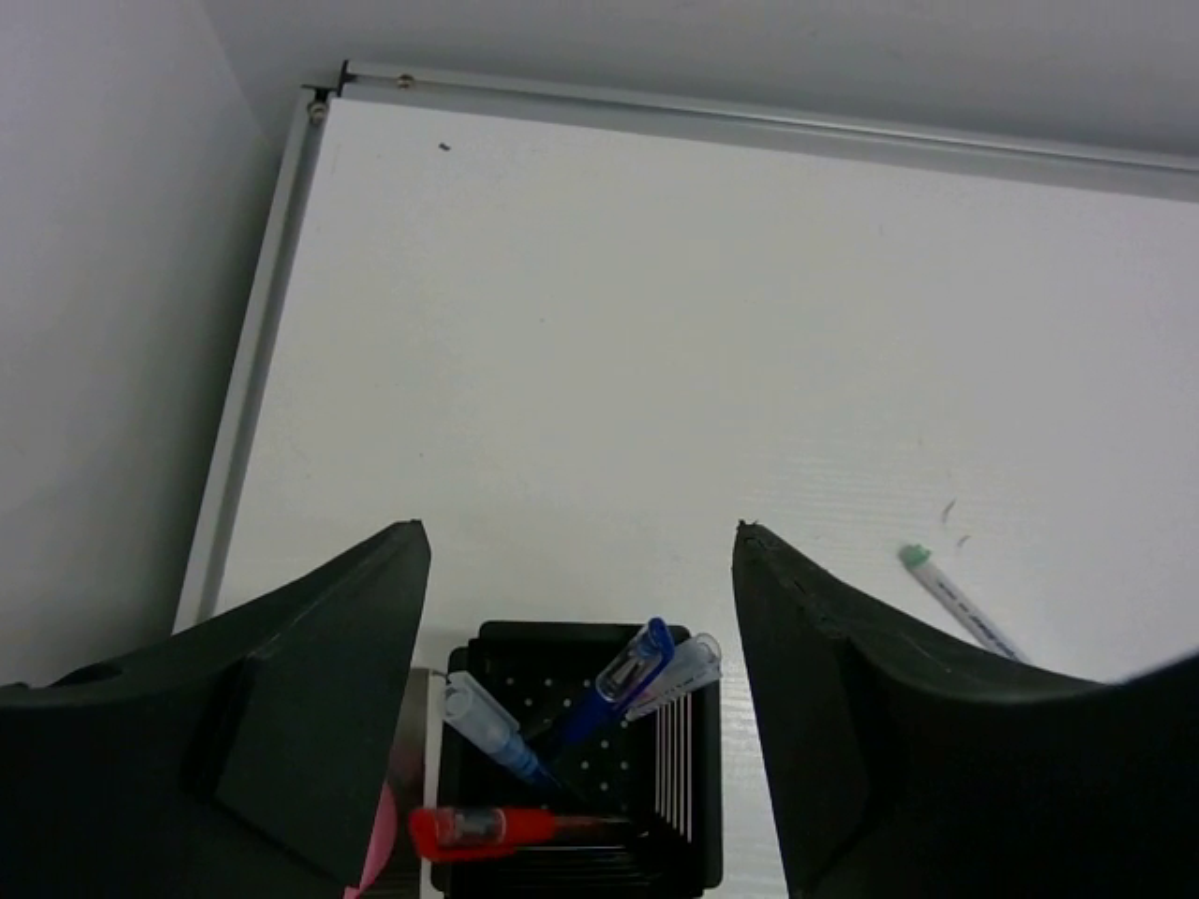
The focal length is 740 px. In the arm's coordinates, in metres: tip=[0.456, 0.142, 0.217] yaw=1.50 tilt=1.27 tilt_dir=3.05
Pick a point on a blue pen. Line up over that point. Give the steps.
Blue pen: pixel (619, 684)
Spot straight below the gripper: (564, 622)
Offset right in the picture ≈ 0.017 m
Offset up in the picture ≈ -0.019 m
Picture right, in the arm's axes = (cos(yaw), sin(yaw)) = (cos(1.50), sin(1.50)) = (0.071, 0.997)
Picture up, in the arm's axes = (-sin(yaw), cos(yaw)) = (-0.997, 0.071)
Move = offset right × picture right + offset up × picture up = 0.017 × (0.071, 0.997) + (-0.019) × (-0.997, 0.071) = (0.020, 0.016) m
New position = tip + move = (0.456, 0.142) + (0.020, 0.016) = (0.476, 0.158) m
Length of the move = √(0.020² + 0.016²) = 0.026 m
Already lined up (within 0.02 m)? 0.026 ≥ 0.02, so no
